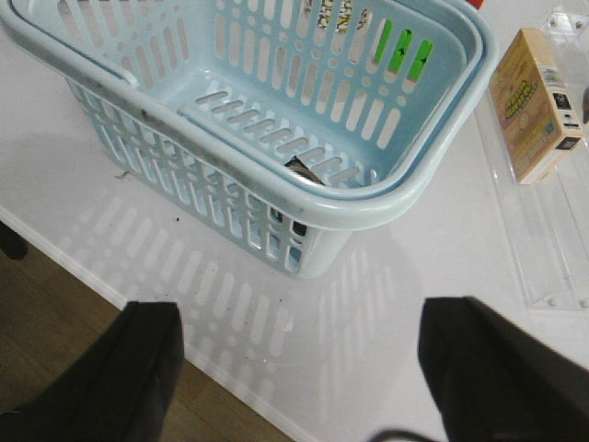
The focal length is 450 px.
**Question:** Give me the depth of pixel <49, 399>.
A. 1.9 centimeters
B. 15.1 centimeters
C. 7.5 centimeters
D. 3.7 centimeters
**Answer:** C

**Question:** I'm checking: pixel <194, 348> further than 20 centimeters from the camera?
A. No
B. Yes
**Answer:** B

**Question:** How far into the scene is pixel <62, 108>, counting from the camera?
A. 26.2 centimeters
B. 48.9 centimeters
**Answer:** B

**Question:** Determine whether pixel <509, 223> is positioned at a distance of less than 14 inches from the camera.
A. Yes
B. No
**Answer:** B

